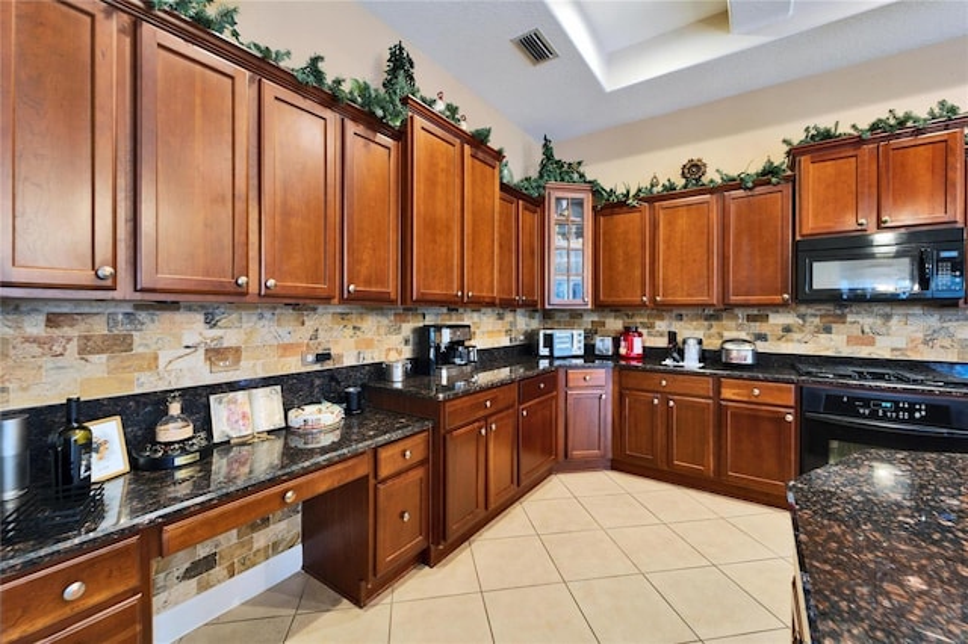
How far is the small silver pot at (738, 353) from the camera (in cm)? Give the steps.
Edge pixels: (720, 351), (756, 351)
True size ≈ 29.2 cm
Size in pixels = 756 − 720 = 36 px
Focal length ≈ 400 px
Distance = focal length × true size / size in pixels = 400 × 29.2 / 36 = 324.4 cm
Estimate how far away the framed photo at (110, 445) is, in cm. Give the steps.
Edge pixels: (102, 418), (111, 480)
True size ≈ 22.0 cm
Size in pixels = √((111 − 102)² + (480 − 418)²) = 63 px
Distance = focal length × true size / size in pixels = 400 × 22.0 / 63 = 139.7 cm
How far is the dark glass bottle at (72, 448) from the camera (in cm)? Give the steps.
Edge pixels: (71, 397), (71, 498)
True size ≈ 30.5 cm
Size in pixels = 498 − 397 = 101 px
Distance = focal length × true size / size in pixels = 400 × 30.5 / 101 = 120.8 cm
